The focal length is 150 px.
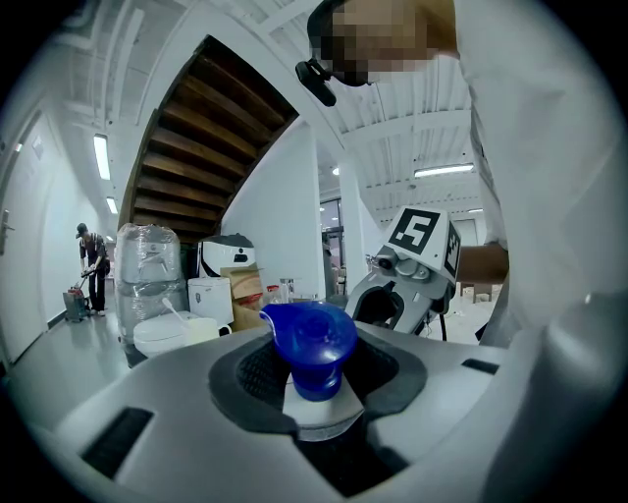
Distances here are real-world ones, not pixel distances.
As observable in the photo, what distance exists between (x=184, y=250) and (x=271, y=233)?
1163 mm

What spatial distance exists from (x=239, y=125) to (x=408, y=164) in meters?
2.935

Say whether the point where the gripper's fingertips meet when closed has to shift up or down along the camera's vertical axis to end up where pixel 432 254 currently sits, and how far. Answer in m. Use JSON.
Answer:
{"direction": "up", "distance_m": 0.048}

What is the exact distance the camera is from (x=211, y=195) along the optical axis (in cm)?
168.0

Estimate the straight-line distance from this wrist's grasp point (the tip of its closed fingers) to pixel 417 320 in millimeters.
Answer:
98

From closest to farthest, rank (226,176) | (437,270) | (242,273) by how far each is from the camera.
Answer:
1. (437,270)
2. (242,273)
3. (226,176)

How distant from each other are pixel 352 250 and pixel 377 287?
73.12 inches

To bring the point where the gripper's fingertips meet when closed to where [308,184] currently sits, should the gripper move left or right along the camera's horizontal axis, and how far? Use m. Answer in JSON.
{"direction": "left", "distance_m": 0.069}

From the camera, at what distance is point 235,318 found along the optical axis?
977 millimetres

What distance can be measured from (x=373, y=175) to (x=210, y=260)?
10.858 ft

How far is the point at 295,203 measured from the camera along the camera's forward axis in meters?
1.442

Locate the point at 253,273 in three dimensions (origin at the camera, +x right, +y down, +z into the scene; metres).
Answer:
(-0.534, 0.211, 1.229)

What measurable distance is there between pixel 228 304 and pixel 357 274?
156.5cm

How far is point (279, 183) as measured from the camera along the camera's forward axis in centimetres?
157.0

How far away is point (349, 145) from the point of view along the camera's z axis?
6.031 feet

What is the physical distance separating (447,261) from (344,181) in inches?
89.41

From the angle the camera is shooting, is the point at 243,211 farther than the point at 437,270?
Yes

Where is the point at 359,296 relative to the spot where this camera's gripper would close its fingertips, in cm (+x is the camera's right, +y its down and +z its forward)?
(5.3, 1.0, 8.1)

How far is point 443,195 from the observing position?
3552 mm

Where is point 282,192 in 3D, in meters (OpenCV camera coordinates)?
(-0.357, -0.629, 1.537)

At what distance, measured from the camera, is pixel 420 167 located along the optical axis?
7.930 ft

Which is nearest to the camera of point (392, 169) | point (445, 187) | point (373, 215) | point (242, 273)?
point (242, 273)

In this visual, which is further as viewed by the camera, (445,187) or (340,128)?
(445,187)

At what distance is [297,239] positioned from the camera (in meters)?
1.404

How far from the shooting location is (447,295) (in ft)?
0.421

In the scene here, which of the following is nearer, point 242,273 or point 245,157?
point 242,273

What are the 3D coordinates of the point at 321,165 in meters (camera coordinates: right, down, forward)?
(0.140, -1.797, 2.912)
